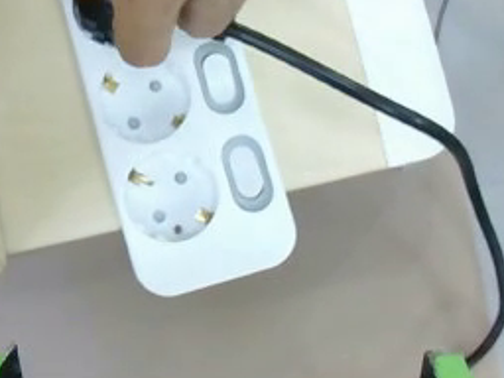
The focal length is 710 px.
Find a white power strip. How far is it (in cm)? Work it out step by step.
Location: (184, 140)
Edges: (101, 147), (257, 105)
Apparent size = √((257 − 101)² + (147 − 105)²) = 162 px
Actual size ≈ 6.7 cm
Depth = focal length × actual size ÷ apparent size = 710 × 6.7 ÷ 162 = 29.4 cm
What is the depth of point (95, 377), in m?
0.373
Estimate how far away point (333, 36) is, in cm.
34.2
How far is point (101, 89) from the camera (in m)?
0.293
